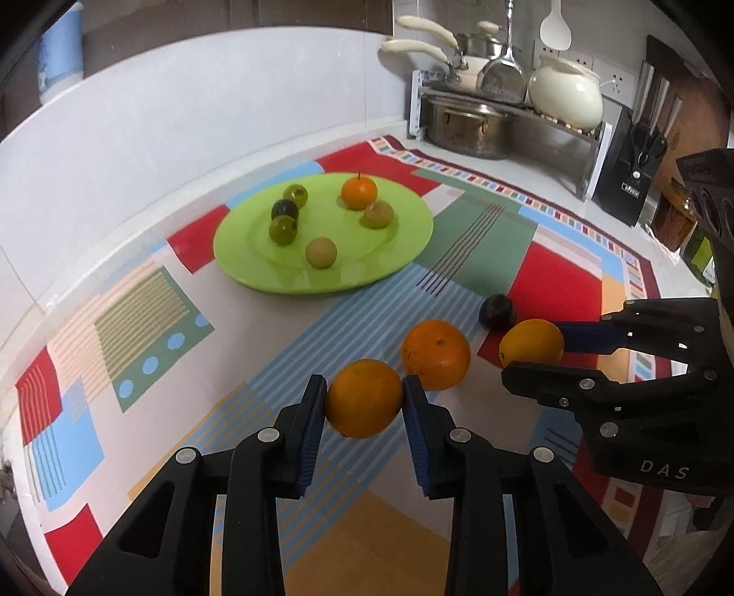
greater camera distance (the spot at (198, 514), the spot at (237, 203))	spot at (237, 203)
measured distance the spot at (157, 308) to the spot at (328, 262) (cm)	17.1
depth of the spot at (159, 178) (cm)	23.5
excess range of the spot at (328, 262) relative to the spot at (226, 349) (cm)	3.8
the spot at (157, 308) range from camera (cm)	21.5
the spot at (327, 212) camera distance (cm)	30.1
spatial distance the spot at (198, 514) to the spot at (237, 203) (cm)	34.0
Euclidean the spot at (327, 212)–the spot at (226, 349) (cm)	18.9
